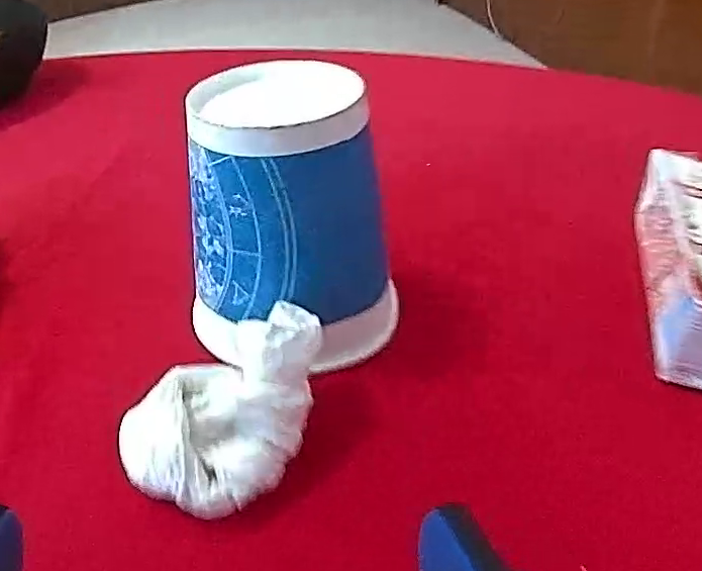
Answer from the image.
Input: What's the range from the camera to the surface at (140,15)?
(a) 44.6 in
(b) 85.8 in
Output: (b) 85.8 in
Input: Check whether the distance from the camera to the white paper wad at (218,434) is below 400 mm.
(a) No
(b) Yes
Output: (b) Yes
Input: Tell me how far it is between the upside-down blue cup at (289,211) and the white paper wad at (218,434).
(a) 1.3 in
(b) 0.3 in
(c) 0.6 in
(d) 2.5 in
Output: (d) 2.5 in
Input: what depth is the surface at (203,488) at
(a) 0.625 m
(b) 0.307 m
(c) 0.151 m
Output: (c) 0.151 m
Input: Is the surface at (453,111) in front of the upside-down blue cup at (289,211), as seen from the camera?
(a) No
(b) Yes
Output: (a) No
